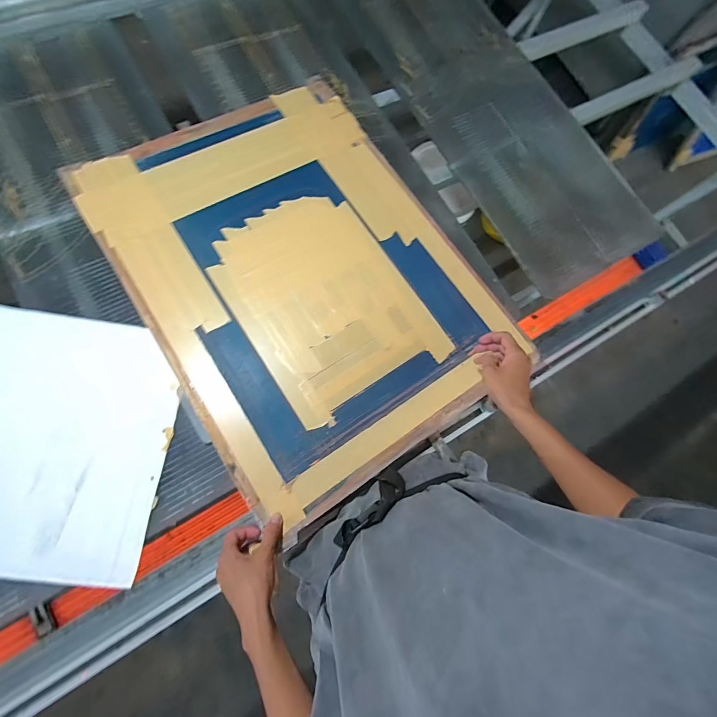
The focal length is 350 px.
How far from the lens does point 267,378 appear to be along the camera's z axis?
2.000 ft

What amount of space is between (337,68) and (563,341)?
0.855m

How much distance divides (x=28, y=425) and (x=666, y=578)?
2.678ft

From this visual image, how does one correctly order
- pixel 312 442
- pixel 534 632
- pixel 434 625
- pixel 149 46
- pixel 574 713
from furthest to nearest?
pixel 149 46 → pixel 312 442 → pixel 434 625 → pixel 534 632 → pixel 574 713

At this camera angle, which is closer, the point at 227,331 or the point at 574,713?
the point at 574,713

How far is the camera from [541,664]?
21.4 centimetres

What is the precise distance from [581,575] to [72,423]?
718 millimetres

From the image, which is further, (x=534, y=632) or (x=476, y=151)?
(x=476, y=151)

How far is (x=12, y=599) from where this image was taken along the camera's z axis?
54.2cm

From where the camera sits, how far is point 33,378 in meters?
0.590

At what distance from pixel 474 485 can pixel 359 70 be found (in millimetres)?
1010

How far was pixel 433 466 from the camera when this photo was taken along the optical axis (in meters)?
0.550

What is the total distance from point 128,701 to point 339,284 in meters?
1.438

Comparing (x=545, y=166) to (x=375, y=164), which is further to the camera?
(x=545, y=166)

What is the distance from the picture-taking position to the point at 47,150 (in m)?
0.753

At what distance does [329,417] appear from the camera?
60.0 centimetres

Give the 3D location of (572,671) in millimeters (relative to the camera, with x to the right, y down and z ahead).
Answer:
(123, 180, 202)

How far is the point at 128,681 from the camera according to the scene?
42.88 inches

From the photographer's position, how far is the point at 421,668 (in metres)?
0.257

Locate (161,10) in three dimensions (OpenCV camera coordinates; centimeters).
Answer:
(-49.8, -87.8, 88.7)

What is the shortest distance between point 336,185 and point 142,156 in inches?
15.57

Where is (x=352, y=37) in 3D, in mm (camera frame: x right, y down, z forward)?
(-15, -839, 919)

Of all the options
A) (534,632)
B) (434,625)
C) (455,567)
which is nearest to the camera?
(534,632)
